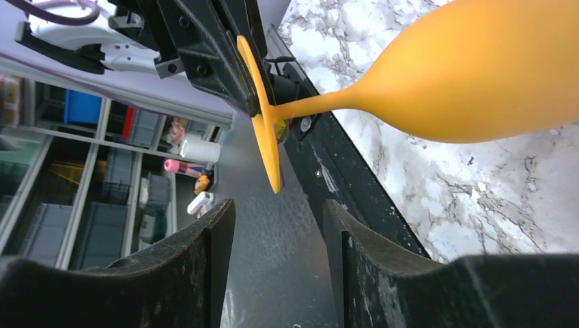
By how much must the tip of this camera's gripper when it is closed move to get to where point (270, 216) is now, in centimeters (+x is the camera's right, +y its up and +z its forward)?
(-3.5, -8.3, 44.1)

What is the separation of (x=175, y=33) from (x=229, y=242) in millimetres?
136

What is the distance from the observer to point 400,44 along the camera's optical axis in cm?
14.6

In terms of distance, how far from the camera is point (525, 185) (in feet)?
0.787

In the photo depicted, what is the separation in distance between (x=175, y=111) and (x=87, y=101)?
1.739m

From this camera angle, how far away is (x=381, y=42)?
1.347 feet

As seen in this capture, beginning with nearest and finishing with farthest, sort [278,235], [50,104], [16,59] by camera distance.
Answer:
[278,235] → [16,59] → [50,104]

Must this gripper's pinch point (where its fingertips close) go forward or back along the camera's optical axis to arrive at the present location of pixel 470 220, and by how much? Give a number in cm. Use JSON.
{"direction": "forward", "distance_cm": 12.2}

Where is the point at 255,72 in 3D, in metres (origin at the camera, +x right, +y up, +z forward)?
(-0.017, 0.045, 0.143)

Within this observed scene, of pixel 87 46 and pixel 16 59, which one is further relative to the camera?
pixel 16 59

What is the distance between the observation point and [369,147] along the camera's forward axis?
15.66 inches

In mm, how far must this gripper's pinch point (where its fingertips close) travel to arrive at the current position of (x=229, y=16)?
100

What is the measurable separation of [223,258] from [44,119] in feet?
9.039

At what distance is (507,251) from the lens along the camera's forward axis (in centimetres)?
24.2

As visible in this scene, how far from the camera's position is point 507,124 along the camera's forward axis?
142 millimetres

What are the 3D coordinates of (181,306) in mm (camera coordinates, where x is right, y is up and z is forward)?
(-28, -36, 76)

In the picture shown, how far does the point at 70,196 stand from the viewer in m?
2.078

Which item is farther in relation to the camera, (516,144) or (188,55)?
(516,144)

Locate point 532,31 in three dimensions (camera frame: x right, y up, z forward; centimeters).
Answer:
(10.2, 5.7, 12.3)

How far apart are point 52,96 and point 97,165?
1.952 feet

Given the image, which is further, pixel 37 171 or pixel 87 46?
pixel 37 171

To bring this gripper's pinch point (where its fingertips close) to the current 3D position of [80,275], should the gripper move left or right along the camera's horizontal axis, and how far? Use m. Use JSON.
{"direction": "left", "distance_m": 0.026}

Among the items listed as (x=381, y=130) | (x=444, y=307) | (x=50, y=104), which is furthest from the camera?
(x=50, y=104)

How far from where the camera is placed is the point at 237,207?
74.8 cm

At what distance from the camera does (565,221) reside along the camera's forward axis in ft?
0.707

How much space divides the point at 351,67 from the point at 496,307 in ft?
1.525

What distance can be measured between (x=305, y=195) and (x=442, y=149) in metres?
0.243
